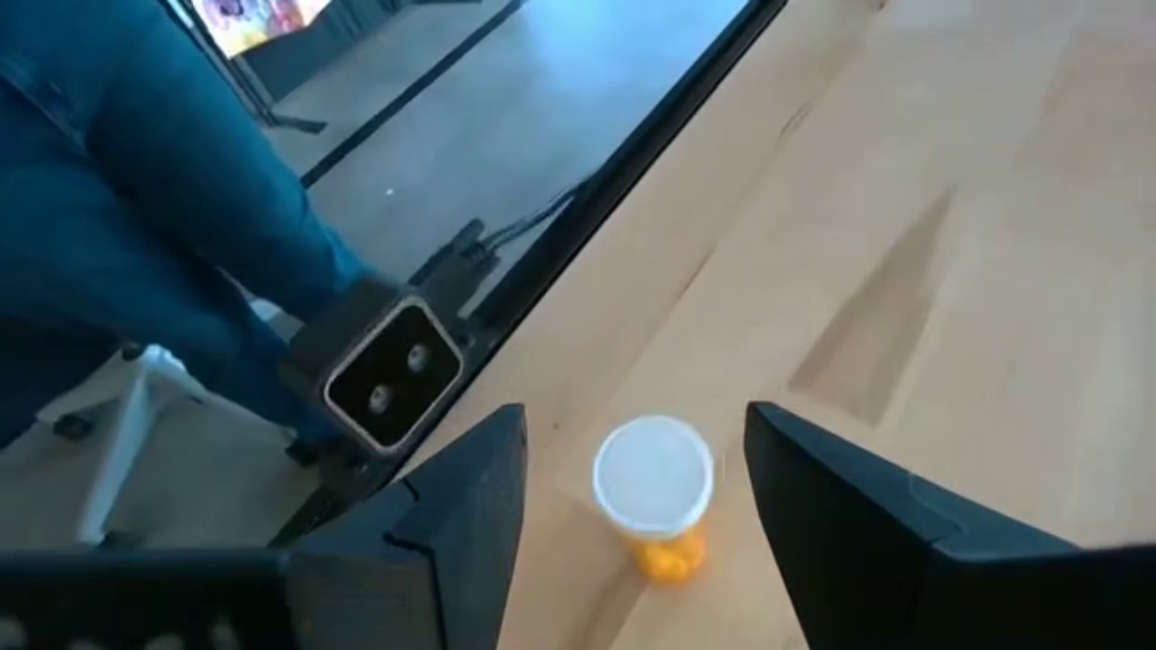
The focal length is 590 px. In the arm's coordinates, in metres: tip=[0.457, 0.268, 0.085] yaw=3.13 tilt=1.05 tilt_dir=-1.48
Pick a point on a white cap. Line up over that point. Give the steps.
White cap: at (654, 473)
Spot straight below the gripper: (658, 482)
Error right in the picture: about -0.001 m
Error up in the picture: about 0.002 m
Picture right, in the arm's axes = (cos(yaw), sin(yaw)) = (cos(3.13), sin(3.13)) = (-1.000, 0.012)
Picture up, in the arm's axes = (-sin(yaw), cos(yaw)) = (-0.012, -1.000)
Move = error right * picture right + error up * picture up = -0.001 * (-1.000, 0.012) + 0.002 * (-0.012, -1.000) = (0.001, -0.002) m
Target = tip + move = (0.457, 0.268) + (0.001, -0.002) = (0.458, 0.266) m
Distance to move = sqrt(0.001^2 + (-0.002)^2) = 0.002 m
Lined up before the move (within 0.02 m)? 0.002 < 0.02, so yes
